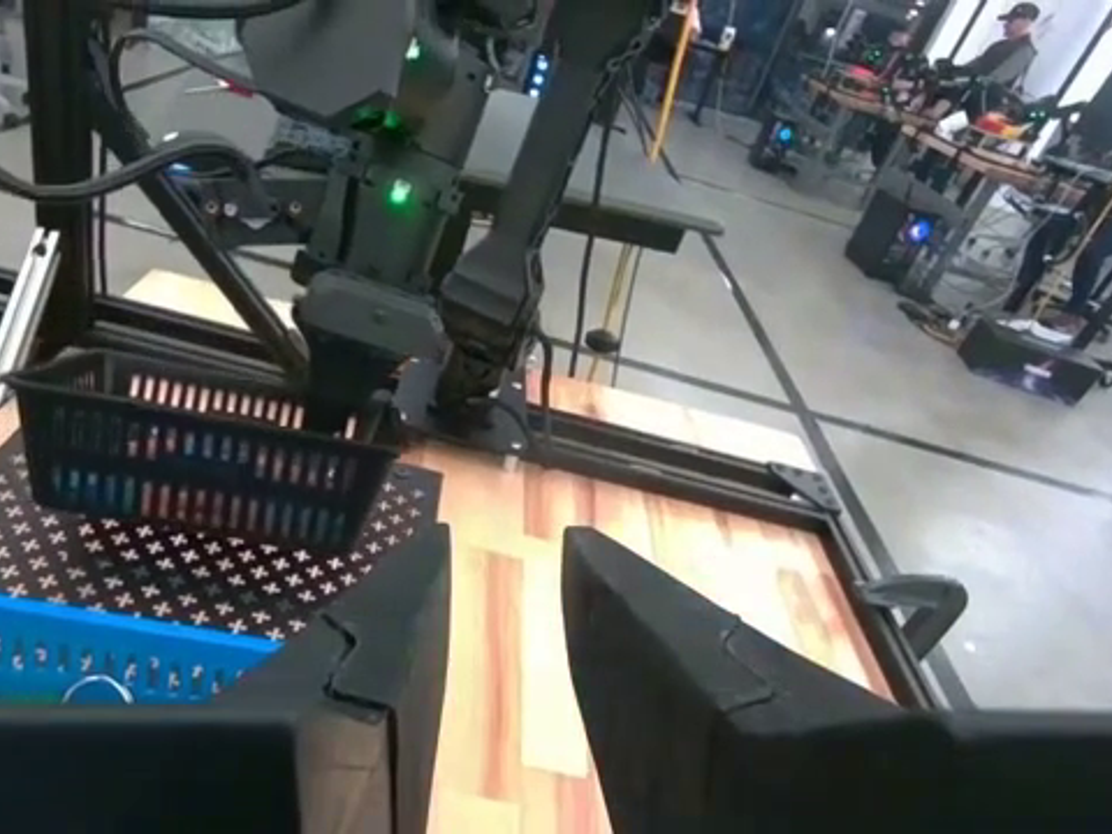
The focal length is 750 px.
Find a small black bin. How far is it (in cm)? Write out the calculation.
Pixel: (165, 443)
Endpoints: (22, 422), (384, 477)
Apparent size = sqrt((384 - 22)^2 + (477 - 422)^2) = 366 px
True size: about 21.7 cm
Depth = focal length * true size / apparent size = 750 * 21.7 / 366 = 44.5 cm
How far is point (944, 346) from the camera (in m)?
4.475
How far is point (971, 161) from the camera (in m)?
4.484
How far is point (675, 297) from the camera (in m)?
4.020
